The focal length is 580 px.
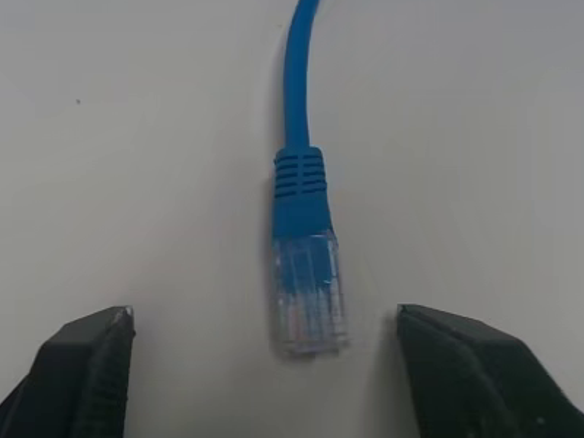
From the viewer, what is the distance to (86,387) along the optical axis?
0.219ft

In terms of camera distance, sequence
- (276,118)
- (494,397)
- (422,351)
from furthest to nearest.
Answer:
(276,118) → (422,351) → (494,397)

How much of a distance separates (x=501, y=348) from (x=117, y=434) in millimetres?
59

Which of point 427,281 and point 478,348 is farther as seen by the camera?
point 427,281

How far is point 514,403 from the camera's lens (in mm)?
67

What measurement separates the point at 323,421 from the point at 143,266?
0.148 feet

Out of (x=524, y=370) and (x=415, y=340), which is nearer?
(x=524, y=370)

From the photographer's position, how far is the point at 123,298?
0.351 feet

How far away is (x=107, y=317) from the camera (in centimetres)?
9.4

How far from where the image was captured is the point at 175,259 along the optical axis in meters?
0.11

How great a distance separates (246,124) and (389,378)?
0.209ft

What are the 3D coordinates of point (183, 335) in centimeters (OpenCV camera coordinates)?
(-2.0, 2.2, 10.5)

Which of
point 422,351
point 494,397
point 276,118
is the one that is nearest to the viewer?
point 494,397

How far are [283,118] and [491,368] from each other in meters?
0.08

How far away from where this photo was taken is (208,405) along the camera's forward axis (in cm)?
9.9

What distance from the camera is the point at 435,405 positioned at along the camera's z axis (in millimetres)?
89

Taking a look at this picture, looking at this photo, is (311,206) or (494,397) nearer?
(494,397)

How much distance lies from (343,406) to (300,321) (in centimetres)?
1.7

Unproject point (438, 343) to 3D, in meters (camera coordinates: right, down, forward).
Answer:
(0.022, 0.019, 0.088)

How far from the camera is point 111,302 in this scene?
106 mm

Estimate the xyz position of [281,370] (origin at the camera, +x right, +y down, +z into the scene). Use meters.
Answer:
(-0.002, 0.028, 0.104)

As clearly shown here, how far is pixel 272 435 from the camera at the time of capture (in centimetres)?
9.8

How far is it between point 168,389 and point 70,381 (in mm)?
35
